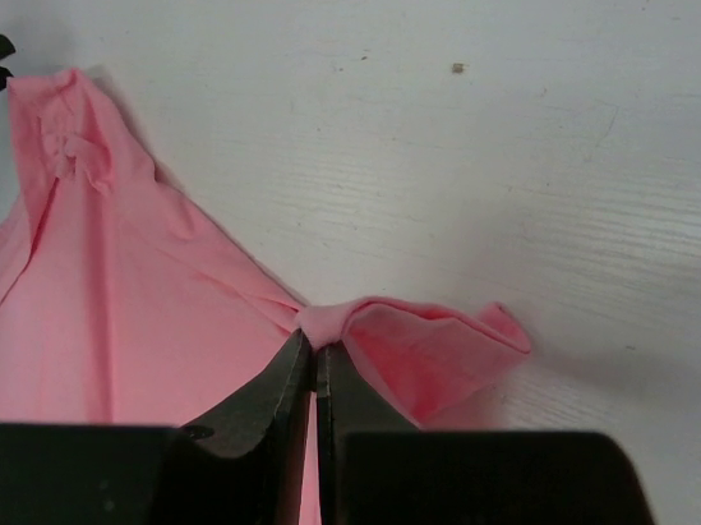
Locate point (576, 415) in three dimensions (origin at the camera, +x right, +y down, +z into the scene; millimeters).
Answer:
(95, 64, 208)

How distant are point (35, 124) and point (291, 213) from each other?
0.301 metres

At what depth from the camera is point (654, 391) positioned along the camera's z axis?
19.4 centimetres

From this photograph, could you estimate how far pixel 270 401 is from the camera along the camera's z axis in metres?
0.089

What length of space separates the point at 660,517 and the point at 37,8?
61.2 cm

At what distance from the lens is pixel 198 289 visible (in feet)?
1.114

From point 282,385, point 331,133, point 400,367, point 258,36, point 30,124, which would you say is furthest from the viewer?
point 30,124

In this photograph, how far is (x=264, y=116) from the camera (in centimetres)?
31.2

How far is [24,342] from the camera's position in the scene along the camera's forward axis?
47.5 cm

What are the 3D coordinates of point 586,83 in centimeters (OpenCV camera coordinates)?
(9.8, -7.4, 21.3)

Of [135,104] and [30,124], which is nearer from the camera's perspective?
[135,104]

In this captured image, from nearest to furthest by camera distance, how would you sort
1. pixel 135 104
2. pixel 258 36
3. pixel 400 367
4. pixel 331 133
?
1. pixel 400 367
2. pixel 331 133
3. pixel 258 36
4. pixel 135 104

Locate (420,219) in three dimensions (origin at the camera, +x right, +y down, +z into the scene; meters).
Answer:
(0.035, -0.021, 0.252)

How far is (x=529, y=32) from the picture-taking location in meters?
0.227

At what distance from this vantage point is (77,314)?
423 mm

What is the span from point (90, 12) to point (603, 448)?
1.679 feet

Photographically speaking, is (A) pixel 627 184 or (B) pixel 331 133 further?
(B) pixel 331 133

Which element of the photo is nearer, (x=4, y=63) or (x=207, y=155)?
(x=207, y=155)

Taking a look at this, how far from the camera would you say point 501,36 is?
0.768ft

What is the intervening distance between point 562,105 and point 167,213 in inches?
10.04

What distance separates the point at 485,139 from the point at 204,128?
196 mm

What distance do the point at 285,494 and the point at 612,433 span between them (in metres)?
0.187

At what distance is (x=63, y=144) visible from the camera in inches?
16.56
